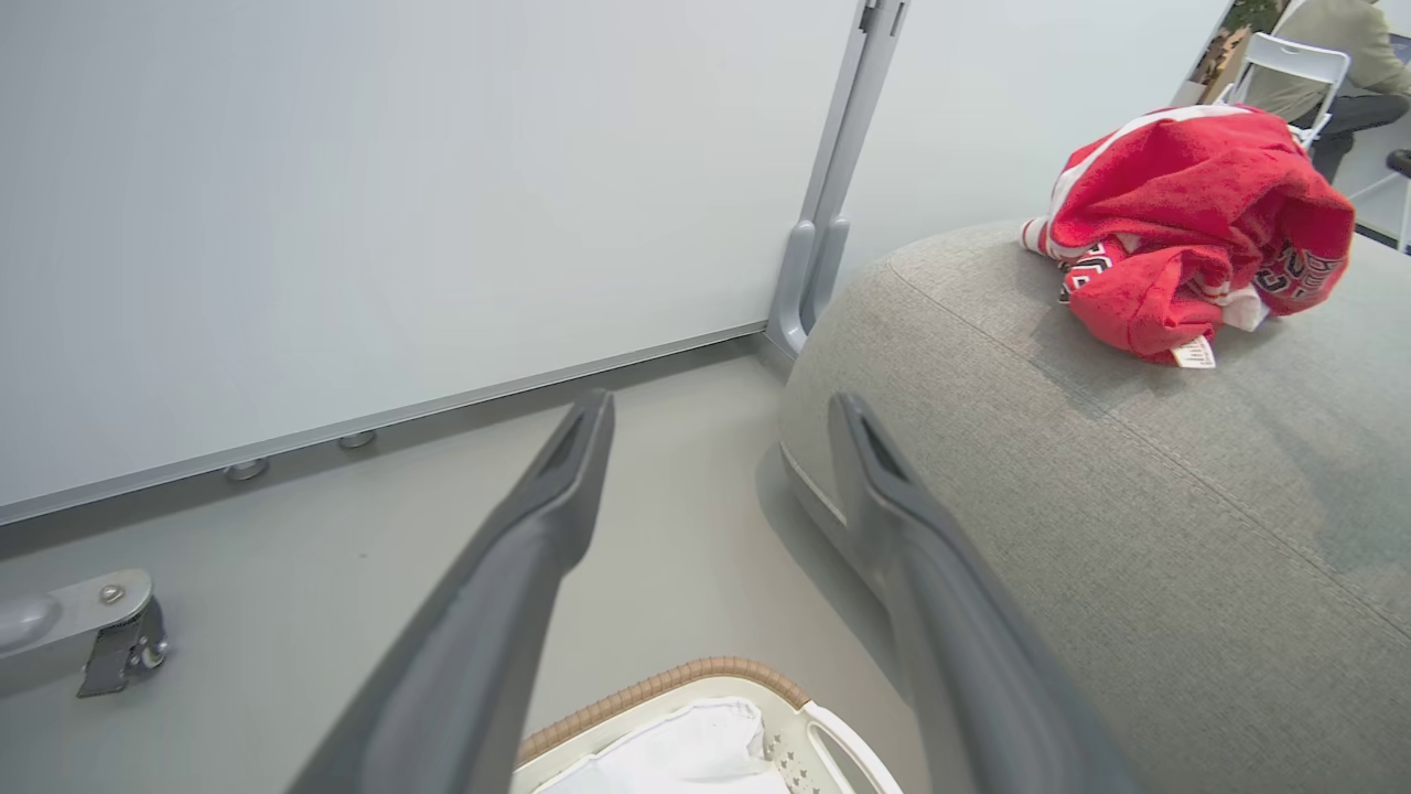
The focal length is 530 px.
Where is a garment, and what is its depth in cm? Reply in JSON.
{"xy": [1193, 229], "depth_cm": 30.6}
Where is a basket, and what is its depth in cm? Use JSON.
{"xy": [722, 676], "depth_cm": 33.8}
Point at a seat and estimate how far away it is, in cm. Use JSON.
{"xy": [1177, 503], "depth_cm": 29.2}
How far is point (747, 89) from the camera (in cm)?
55.8
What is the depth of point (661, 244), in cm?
61.5
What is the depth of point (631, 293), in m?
0.63
